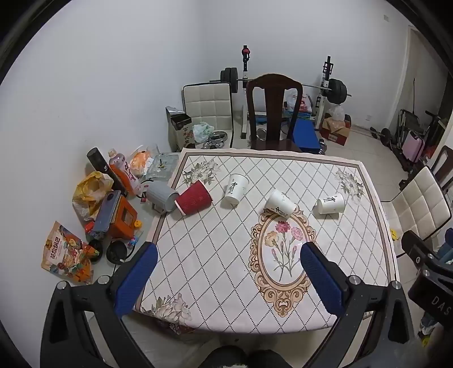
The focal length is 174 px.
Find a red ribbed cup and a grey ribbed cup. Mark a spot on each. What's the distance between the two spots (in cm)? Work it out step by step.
Red ribbed cup: at (194, 200), depth: about 55.3 cm
Grey ribbed cup: at (161, 196), depth: about 55.2 cm
Offset across the image: about 11.3 cm
Depth offset = 55.3 - 55.2 = 0.1 cm
Distance = sqrt(offset across the image^2 + depth offset^2) = sqrt(11.3^2 + 0.1^2) = 11.3 cm
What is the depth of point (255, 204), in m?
0.596
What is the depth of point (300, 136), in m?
1.648
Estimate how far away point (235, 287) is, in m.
0.431
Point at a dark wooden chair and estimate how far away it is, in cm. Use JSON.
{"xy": [272, 113], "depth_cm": 119.0}
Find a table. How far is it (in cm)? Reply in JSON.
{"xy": [215, 283], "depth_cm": 44.1}
